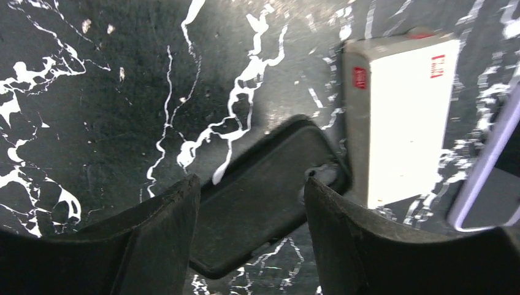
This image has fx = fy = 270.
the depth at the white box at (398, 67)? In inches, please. I'd say 5.9in.
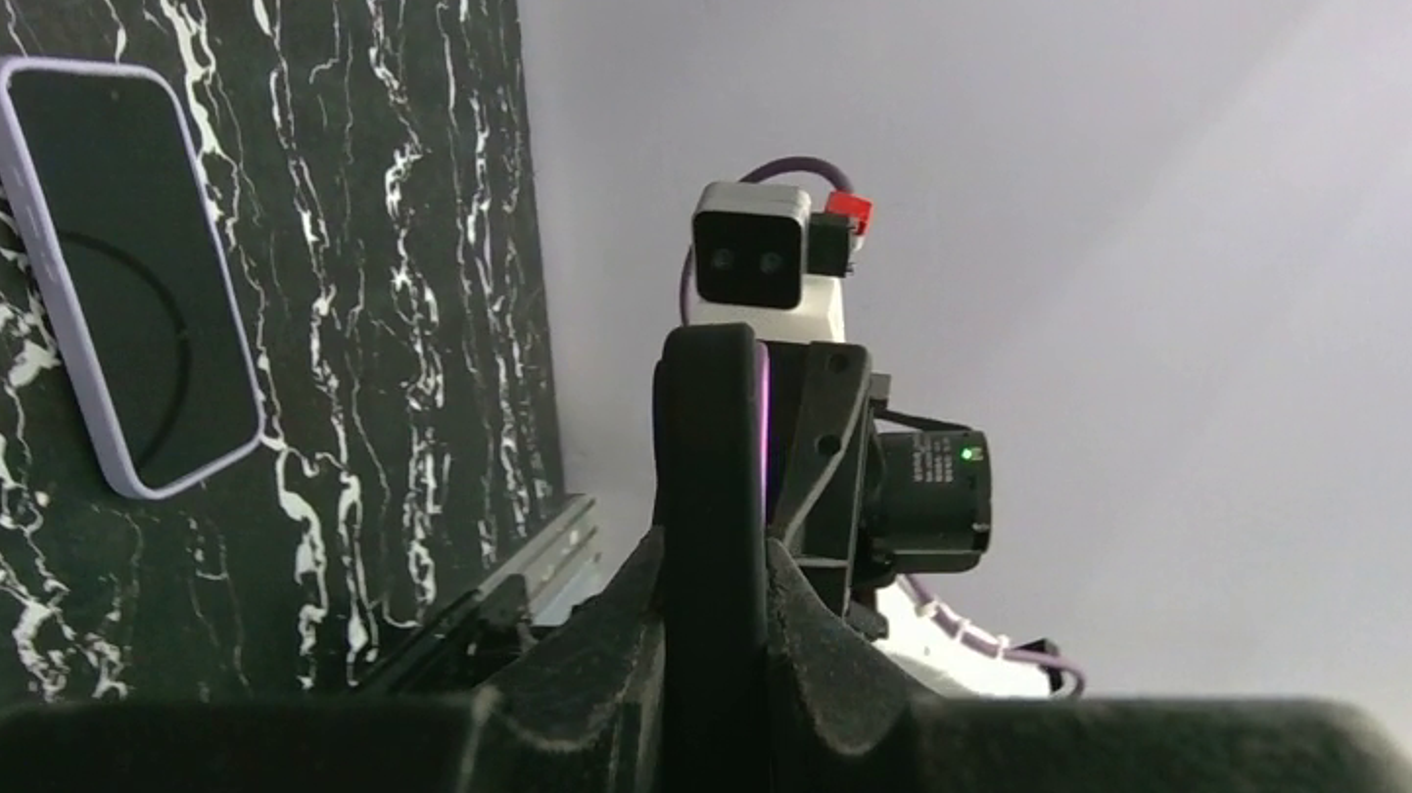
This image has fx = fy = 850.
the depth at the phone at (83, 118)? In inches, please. I'd say 11.1in.
